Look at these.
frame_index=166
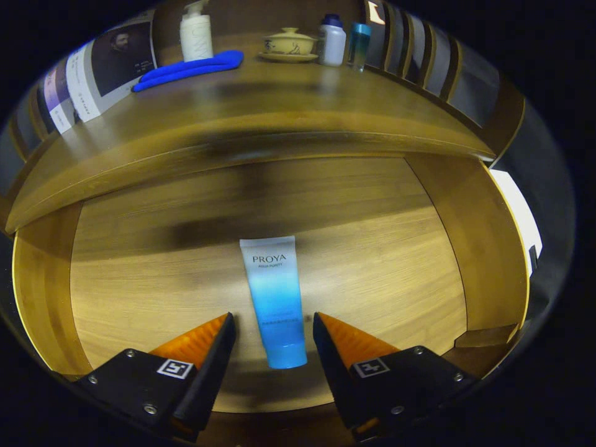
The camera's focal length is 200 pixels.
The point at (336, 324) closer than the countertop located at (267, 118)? no
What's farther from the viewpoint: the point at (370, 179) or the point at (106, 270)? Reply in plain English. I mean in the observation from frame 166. the point at (370, 179)
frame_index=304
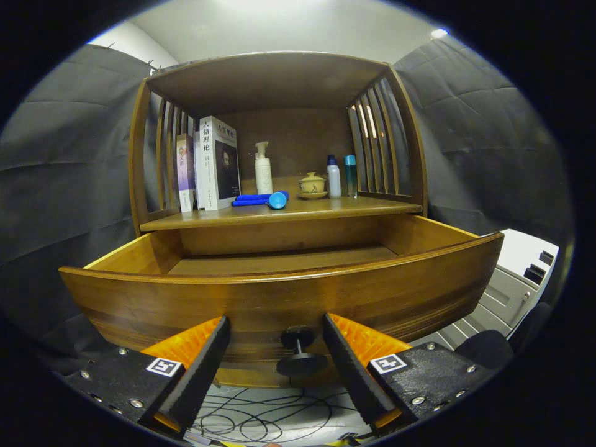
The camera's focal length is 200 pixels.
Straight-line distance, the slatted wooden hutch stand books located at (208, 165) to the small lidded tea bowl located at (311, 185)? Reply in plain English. Approximately 274 millimeters.
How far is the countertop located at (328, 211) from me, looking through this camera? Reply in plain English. It's roughly 327 millimeters from the lens.
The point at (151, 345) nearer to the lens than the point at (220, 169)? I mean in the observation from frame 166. yes
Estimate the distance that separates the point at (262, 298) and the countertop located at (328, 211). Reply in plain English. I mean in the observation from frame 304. Just about 223 millimeters.
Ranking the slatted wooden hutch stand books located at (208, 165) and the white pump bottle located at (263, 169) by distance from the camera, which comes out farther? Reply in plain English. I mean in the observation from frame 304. The farther one is the white pump bottle.
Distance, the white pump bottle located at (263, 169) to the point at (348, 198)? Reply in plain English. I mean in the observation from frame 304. Estimated: 252 millimeters.
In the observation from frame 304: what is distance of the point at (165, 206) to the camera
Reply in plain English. Its depth is about 397 millimeters.
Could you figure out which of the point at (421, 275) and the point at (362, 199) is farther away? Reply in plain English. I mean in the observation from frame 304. Farther: the point at (362, 199)
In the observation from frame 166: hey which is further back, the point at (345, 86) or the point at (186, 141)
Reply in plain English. The point at (345, 86) is further away.
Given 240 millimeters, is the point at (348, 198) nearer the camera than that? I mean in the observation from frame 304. no
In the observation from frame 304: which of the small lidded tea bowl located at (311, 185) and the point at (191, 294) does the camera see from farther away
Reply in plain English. The small lidded tea bowl located at (311, 185), by depth.
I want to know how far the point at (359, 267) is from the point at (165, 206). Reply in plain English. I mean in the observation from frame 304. It comes to 442 millimeters.
